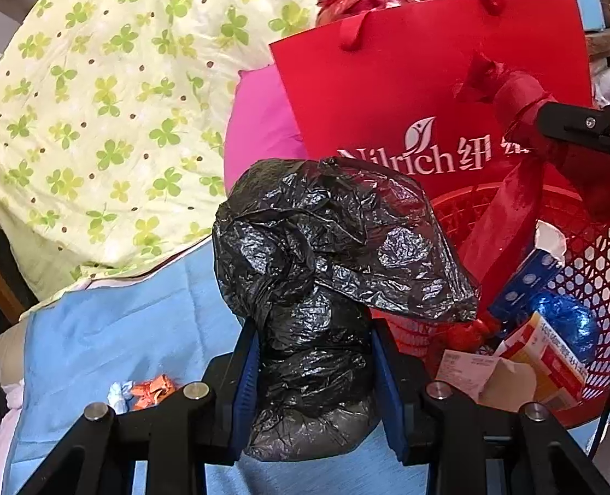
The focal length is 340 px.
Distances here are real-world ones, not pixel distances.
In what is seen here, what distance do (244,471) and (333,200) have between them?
295 millimetres

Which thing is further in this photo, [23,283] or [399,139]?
[23,283]

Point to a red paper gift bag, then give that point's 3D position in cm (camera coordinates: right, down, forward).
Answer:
(421, 85), at (11.3, -15.7, 28.3)

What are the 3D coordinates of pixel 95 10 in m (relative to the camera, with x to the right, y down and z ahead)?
(-0.726, -0.807, 0.757)

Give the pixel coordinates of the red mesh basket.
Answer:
(606,265)

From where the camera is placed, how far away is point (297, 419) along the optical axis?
9.4 cm

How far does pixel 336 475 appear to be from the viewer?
247 millimetres

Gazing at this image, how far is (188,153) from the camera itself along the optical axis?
3.274 feet

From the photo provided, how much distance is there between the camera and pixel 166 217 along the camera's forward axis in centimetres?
93.3

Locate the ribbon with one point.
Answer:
(508,189)

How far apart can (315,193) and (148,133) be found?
105.1 centimetres

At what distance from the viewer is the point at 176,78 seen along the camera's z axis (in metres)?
0.919

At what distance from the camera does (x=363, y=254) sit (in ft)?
0.346

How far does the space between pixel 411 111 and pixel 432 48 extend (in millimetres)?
72

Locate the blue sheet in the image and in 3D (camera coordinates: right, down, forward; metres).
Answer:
[120,342], at (-0.366, 0.190, 0.574)

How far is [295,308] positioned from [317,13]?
0.621m

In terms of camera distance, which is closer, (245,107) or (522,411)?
(522,411)

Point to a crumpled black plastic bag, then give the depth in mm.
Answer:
(328, 249), 106 mm

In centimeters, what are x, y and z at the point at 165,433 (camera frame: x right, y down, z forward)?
(-3.1, 4.1, 6.1)

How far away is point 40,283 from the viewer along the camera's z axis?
942mm

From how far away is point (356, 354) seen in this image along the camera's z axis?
10.1 centimetres

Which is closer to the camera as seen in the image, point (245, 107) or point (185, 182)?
point (245, 107)

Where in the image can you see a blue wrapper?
[565,314]
